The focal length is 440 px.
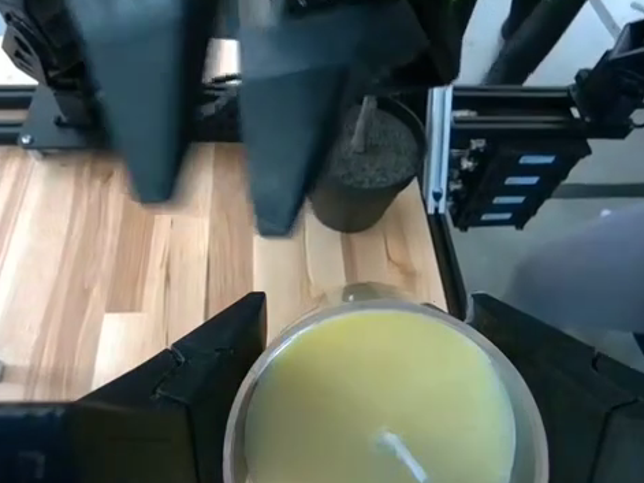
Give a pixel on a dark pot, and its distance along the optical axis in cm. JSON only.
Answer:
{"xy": [357, 168], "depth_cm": 39.0}

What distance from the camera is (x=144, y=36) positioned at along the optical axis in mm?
85

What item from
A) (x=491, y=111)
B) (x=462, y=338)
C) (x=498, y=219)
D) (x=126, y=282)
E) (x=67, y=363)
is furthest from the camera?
(x=498, y=219)

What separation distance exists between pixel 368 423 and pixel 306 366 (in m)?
0.013

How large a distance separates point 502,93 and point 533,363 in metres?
0.566

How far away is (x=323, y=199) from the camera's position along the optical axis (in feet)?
1.360

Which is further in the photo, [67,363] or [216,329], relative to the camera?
[67,363]

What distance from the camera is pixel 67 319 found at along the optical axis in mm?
394

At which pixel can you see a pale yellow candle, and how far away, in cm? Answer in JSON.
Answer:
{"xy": [386, 405], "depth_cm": 6.9}

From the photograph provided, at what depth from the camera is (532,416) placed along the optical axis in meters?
0.070

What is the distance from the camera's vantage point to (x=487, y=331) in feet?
0.318

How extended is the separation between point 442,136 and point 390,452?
43.0cm

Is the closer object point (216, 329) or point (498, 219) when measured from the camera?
point (216, 329)

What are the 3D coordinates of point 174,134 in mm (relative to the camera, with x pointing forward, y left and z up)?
(87, 29, 21)

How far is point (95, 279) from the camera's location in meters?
0.416

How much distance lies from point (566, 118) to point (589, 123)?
0.028 metres

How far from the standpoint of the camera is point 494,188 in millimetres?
622

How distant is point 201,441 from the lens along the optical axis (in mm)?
70

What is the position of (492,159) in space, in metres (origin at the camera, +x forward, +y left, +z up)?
(0.574, -0.223, 0.107)
